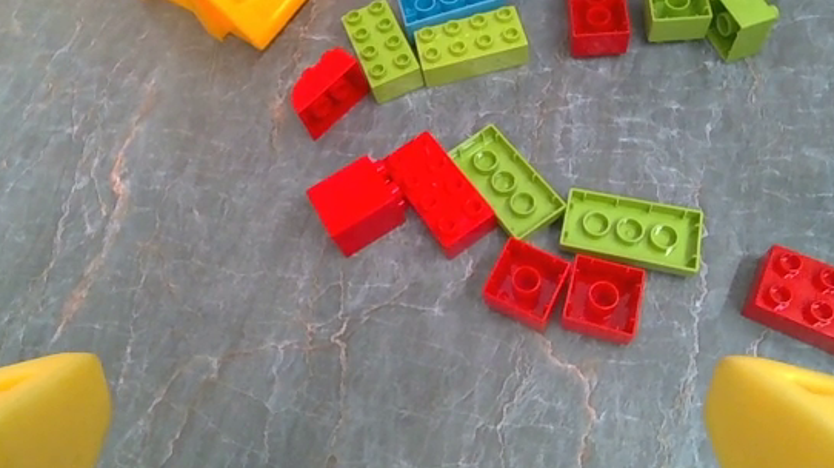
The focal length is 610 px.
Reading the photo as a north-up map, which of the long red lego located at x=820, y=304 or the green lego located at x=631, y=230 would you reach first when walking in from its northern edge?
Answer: the green lego
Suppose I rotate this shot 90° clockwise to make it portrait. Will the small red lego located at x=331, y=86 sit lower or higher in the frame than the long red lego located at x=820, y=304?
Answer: higher
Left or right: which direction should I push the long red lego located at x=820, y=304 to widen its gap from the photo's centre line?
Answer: right
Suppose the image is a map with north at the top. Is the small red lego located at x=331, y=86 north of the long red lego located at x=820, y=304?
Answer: yes
